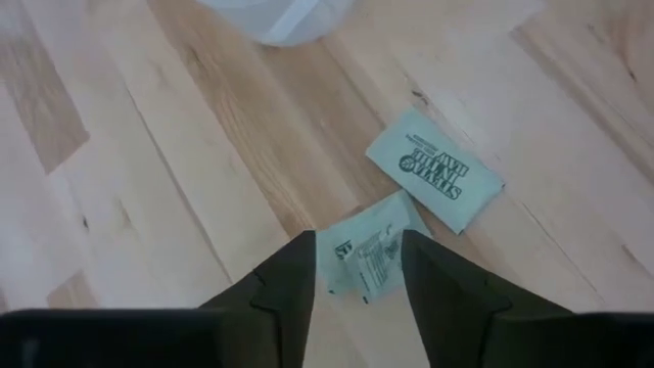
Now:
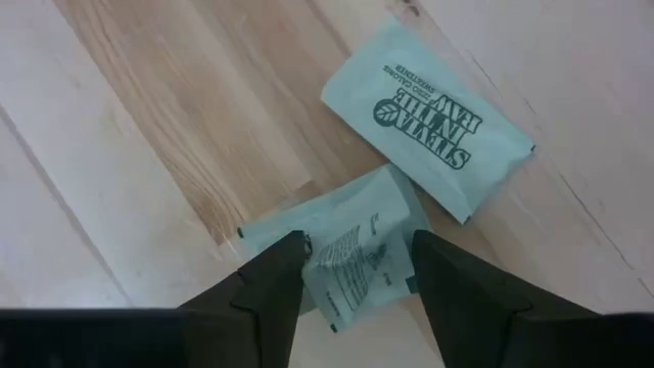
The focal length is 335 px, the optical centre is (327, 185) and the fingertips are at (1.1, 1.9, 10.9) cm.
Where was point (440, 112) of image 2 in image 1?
[442, 163]
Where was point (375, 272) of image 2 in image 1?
[392, 260]
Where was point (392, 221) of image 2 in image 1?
[399, 227]
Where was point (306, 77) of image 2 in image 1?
[357, 141]
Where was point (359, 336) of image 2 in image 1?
[384, 308]
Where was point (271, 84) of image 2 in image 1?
[334, 145]
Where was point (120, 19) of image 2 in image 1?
[241, 105]
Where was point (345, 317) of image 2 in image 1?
[373, 292]
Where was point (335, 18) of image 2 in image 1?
[376, 106]
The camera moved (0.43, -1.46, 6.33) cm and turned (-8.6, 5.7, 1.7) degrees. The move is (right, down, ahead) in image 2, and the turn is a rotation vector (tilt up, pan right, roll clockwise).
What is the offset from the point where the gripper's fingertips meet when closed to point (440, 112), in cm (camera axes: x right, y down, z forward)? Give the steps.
Match in image 1: (442, 163)
Lens distortion: small
Corrected for the turn = (442, 163) rotated by (8.6, -5.7, -1.7) degrees = (406, 110)
Disparity in x = 406 − 440 = -34 px
Pixels from centre = 406 − 327 = 79 px
Depth = (focal length × move right − pixels from centre × move ahead) ÷ disparity = (335 × 0.43 − 79 × 6.33) ÷ (-34) = (144.05 − 500.07) ÷ (-34) = -356.02 ÷ (-34) = 10.5 cm
Right of the camera = (x − centre x) × depth ÷ focal length = (440 − 327) × 10.5 ÷ 335 = 3.5 cm
Down from the camera = (y − centre y) × depth ÷ focal length = (112 − 185) × 10.5 ÷ 335 = -2.3 cm
From the fingertips = (right, down, depth) − fingertips = (3.5, -2.3, 10.5) − (1.1, 1.9, 10.9) = (2.4, -4.2, -0.4) cm
Between the fingers? no
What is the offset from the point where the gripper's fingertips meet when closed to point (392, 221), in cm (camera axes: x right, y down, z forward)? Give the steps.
Match in image 1: (399, 227)
Lens distortion: small
Corrected for the turn = (399, 227) rotated by (8.6, -5.7, -1.7) degrees = (365, 175)
Disparity in y = 175 − 221 = -46 px
Pixels from centre = 175 − 185 = -10 px
Depth = (focal length × move down − pixels from centre × move ahead) ÷ disparity = (335 × (-1.46) − (-10) × 6.33) ÷ (-46) = (-489.1 − (-63.3)) ÷ (-46) = -425.8 ÷ (-46) = 9.3 cm
Right of the camera = (x − centre x) × depth ÷ focal length = (392 − 327) × 9.3 ÷ 335 = 1.8 cm
Down from the camera = (y − centre y) × depth ÷ focal length = (221 − 185) × 9.3 ÷ 335 = 1.0 cm
From the fingertips = (right, down, depth) − fingertips = (1.8, 1.0, 9.3) − (1.1, 1.9, 10.9) = (0.7, -0.9, -1.6) cm
Between the fingers? maybe
